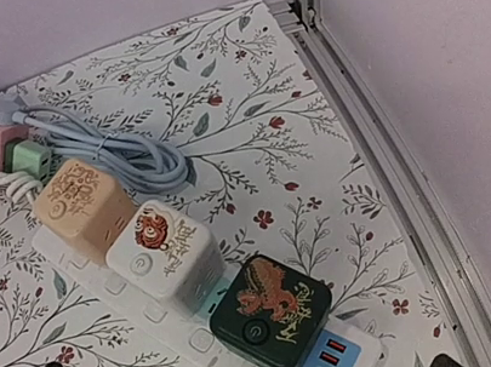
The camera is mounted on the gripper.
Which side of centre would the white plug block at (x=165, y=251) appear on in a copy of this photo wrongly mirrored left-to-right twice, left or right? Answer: left
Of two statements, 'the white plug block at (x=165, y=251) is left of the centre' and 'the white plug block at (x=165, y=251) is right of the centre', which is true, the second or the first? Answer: the first
